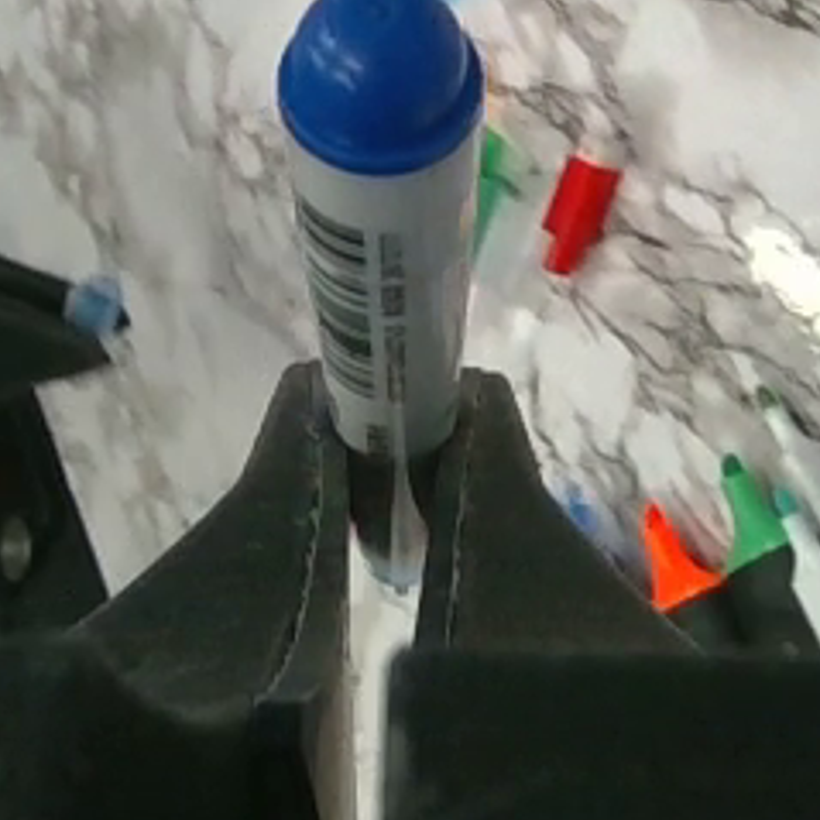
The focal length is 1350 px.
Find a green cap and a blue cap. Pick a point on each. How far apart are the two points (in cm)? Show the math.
Green cap: at (759, 533), depth: about 31.5 cm
Blue cap: at (379, 77), depth: about 8.1 cm
Difference in the image plane: about 11.0 cm
Depth difference = 31.5 - 8.1 = 23.4 cm
Distance = sqrt(difference in the image plane^2 + depth difference^2) = sqrt(11.0^2 + 23.4^2) = 25.9 cm
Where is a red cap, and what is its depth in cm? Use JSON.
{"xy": [677, 578], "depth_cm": 33.2}
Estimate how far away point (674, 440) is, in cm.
35.5
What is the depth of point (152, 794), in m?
0.04
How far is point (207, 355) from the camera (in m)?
0.54
